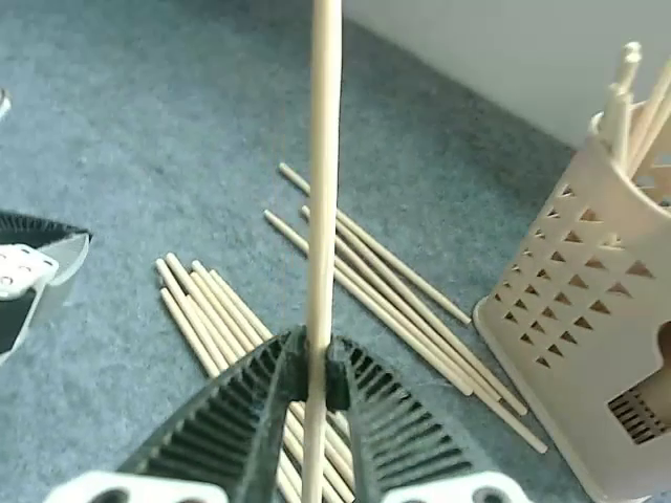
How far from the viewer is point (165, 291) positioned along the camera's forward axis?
30.7cm

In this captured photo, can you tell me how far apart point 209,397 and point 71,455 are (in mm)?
206

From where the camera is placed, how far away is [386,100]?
467mm

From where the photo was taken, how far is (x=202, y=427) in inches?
3.46

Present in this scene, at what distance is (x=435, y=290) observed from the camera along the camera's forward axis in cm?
33.3

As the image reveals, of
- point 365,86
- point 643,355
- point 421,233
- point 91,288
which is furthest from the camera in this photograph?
point 365,86

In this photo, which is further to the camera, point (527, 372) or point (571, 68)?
point (571, 68)

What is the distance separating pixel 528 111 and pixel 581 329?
0.980 ft

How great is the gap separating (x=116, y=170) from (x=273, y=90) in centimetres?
16.6

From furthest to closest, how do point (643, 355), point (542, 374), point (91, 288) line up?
point (91, 288) → point (542, 374) → point (643, 355)

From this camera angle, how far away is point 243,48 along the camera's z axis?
491 millimetres

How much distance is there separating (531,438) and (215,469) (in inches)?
9.82

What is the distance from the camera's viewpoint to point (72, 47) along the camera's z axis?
1.492 feet

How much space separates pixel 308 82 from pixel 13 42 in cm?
28.5

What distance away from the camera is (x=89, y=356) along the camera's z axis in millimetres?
280

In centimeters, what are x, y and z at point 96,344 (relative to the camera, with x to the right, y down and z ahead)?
(-15.0, 5.5, 28.5)

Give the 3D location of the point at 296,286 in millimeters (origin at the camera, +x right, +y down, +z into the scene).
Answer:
(-35, 24, 325)

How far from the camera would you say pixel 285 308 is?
314 mm

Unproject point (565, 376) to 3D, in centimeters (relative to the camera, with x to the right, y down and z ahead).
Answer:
(12.0, 6.8, 26.0)

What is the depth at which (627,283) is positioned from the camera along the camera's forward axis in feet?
0.674

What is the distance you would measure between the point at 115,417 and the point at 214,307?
3.22 inches

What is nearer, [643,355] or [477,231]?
[643,355]

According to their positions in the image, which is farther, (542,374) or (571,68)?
(571,68)
